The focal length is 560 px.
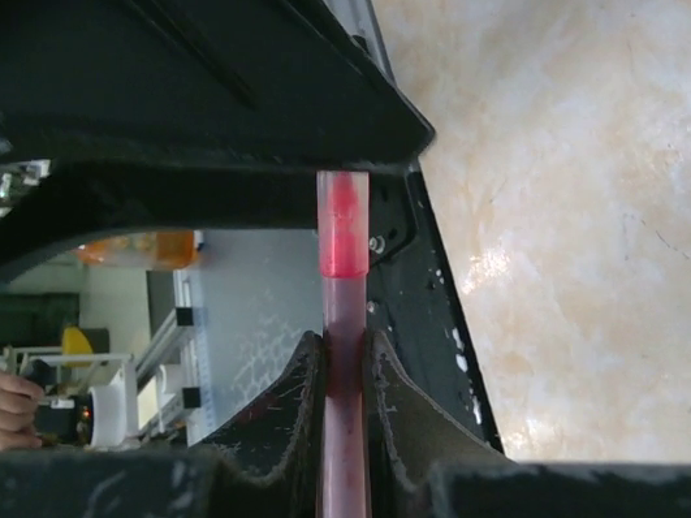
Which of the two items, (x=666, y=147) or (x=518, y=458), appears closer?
(x=666, y=147)

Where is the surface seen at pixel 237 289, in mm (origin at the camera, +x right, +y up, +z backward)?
(-130, -37, -687)

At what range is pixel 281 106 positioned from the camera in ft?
0.353

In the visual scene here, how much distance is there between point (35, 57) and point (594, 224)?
26.7 centimetres

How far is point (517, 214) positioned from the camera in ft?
1.102

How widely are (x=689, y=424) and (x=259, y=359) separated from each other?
0.454 meters

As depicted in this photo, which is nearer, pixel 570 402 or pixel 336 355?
pixel 336 355

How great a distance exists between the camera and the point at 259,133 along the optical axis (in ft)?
0.349

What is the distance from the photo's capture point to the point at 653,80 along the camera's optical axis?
266 mm

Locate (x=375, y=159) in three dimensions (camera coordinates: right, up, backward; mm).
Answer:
(6, 19, -111)

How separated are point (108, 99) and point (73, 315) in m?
6.363

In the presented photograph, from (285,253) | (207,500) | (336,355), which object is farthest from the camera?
(285,253)

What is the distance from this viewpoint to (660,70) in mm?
264

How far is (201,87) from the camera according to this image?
10.5cm

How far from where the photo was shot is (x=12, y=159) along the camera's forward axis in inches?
3.76

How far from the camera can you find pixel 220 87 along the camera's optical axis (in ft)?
0.346

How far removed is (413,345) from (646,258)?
0.602 feet

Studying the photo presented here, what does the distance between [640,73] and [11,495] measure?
310mm

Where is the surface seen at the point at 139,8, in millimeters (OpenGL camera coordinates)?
(-37, 45, -103)

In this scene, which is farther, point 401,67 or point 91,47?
point 401,67

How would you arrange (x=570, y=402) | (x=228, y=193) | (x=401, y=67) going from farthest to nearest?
(x=401, y=67) > (x=570, y=402) > (x=228, y=193)

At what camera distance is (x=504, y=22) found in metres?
0.352

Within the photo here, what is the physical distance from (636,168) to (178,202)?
0.218m
